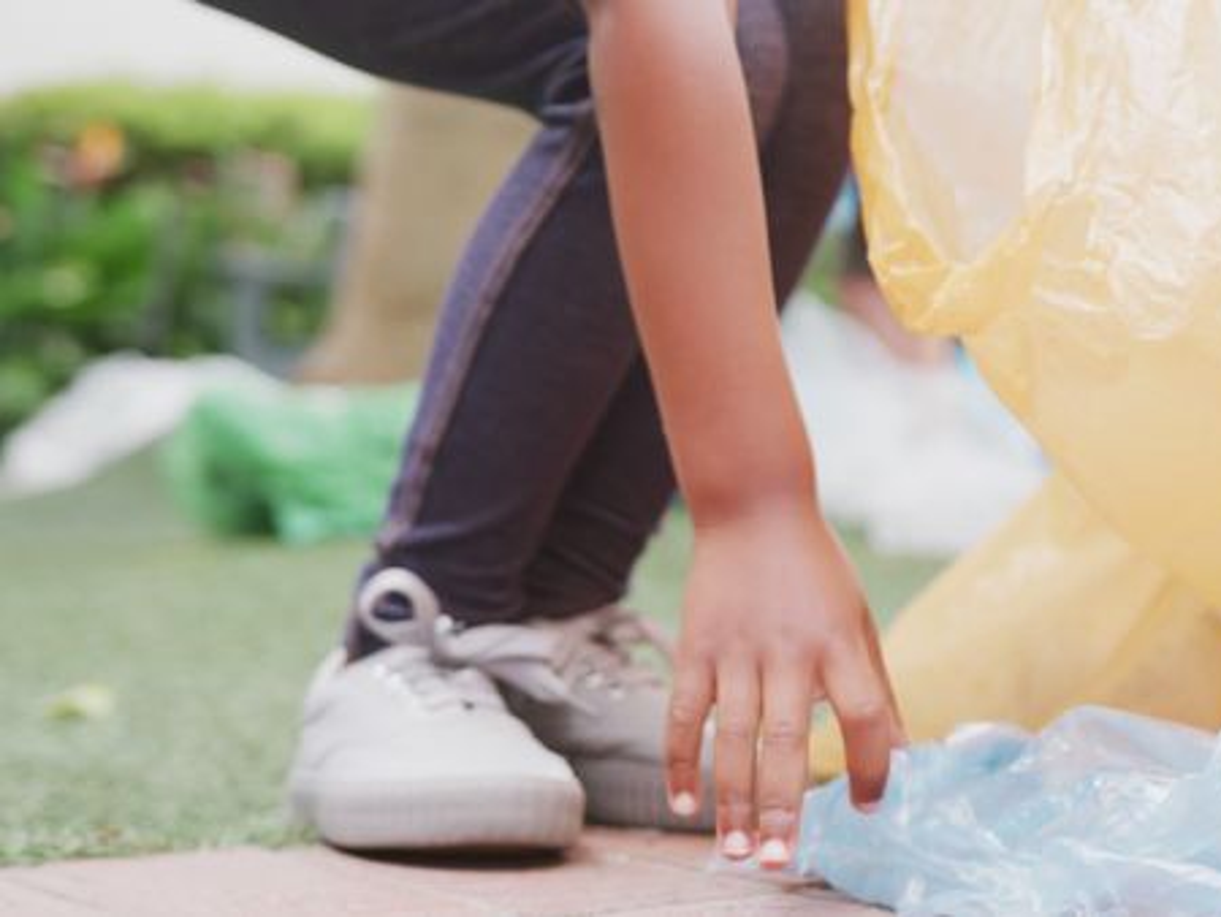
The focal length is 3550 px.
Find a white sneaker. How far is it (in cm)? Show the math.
Pixel: (424, 747)
Opposite edges: (321, 666), (563, 847)
Size in pixels = √((563 - 321)² + (847 - 666)²) = 302 px
Physical size ≈ 12.3 cm
Distance = focal length × physical size / size in pixels = 3550 × 12.3 / 302 = 144.6 cm
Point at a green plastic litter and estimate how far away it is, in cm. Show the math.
Pixel: (288, 459)
Opposite edges: (166, 473), (400, 446)
Size in pixels = √((400 - 166)² + (473 - 446)²) = 236 px
Physical size ≈ 21.1 cm
Distance = focal length × physical size / size in pixels = 3550 × 21.1 / 236 = 317.4 cm
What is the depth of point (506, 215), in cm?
152.9
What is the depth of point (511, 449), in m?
1.518
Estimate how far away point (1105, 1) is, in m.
1.425
